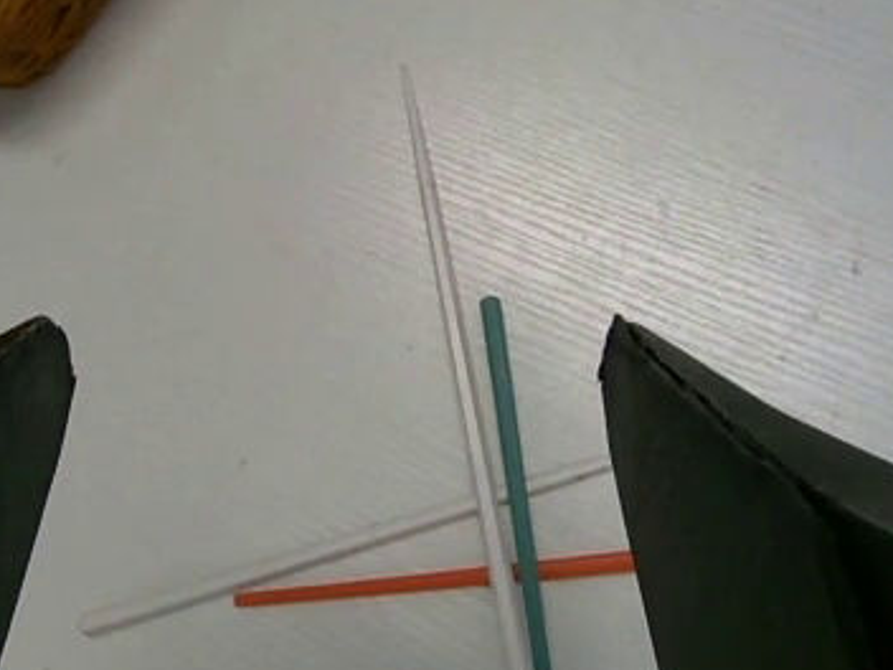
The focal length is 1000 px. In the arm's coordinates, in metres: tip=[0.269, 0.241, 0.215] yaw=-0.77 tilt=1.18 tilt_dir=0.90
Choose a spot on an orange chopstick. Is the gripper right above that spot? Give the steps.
Orange chopstick: pixel (610, 564)
Going straight down, the gripper lands at: (492, 446)
Gap right in the image ~ 0.037 m
Gap up in the image ~ -0.038 m
Image right, in the arm's axes = (cos(yaw), sin(yaw)) = (cos(-0.77), sin(-0.77)) = (0.718, -0.696)
Image up, in the arm's axes = (-sin(yaw), cos(yaw)) = (0.696, 0.718)
Move = gap right * image right + gap up * image up = 0.037 * (0.718, -0.696) + (-0.038) * (0.696, 0.718) = (0.000, -0.053) m
New position = tip + move = (0.269, 0.241) + (0.000, -0.053) = (0.269, 0.188) m
Length of the move = sqrt(0.000**2 + (-0.053)**2) = 0.053 m
Lined up (within 0.02 m)? 0.053 >= 0.02, so no
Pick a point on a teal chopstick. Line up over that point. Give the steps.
Teal chopstick: pixel (490, 308)
Going straight down, the gripper lands at: (492, 446)
Gap right in the image ~ 0.001 m
Gap up in the image ~ 0.045 m
Image right, in the arm's axes = (cos(yaw), sin(yaw)) = (cos(-0.77), sin(-0.77)) = (0.718, -0.696)
Image up, in the arm's axes = (-sin(yaw), cos(yaw)) = (0.696, 0.718)
Move = gap right * image right + gap up * image up = 0.001 * (0.718, -0.696) + 0.045 * (0.696, 0.718) = (0.032, 0.032) m
New position = tip + move = (0.269, 0.241) + (0.032, 0.032) = (0.301, 0.273) m
Length of the move = sqrt(0.032**2 + 0.032**2) = 0.045 m
Lined up already (within 0.02 m)? 0.045 >= 0.02, so no
